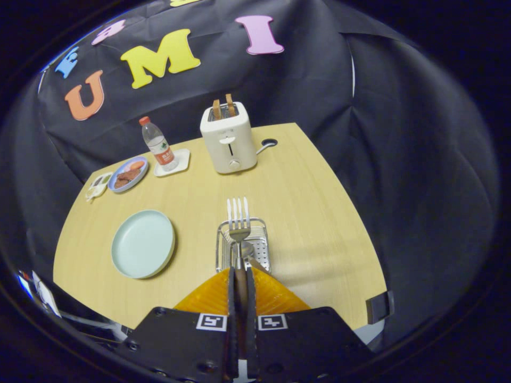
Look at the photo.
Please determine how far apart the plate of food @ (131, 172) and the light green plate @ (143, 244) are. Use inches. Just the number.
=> 14.8
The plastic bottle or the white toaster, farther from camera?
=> plastic bottle
